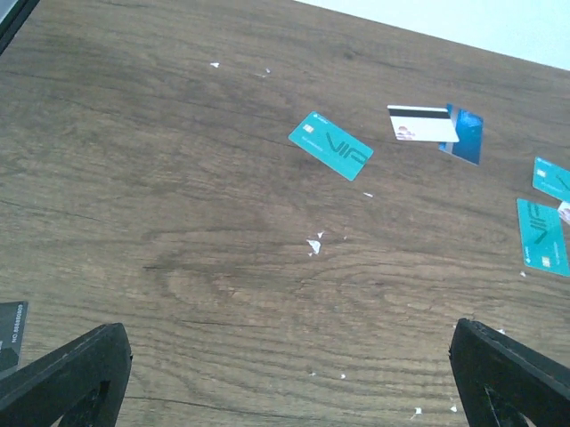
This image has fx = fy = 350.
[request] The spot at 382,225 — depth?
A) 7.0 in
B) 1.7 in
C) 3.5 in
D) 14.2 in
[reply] D
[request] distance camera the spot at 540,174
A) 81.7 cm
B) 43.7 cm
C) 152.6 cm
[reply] B
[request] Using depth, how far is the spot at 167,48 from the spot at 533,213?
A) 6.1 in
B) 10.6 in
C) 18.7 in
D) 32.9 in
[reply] C
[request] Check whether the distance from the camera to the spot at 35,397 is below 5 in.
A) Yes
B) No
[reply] A
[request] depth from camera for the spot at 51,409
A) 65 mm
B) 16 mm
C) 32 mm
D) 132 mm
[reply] A
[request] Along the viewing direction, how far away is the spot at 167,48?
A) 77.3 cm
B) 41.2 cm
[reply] B
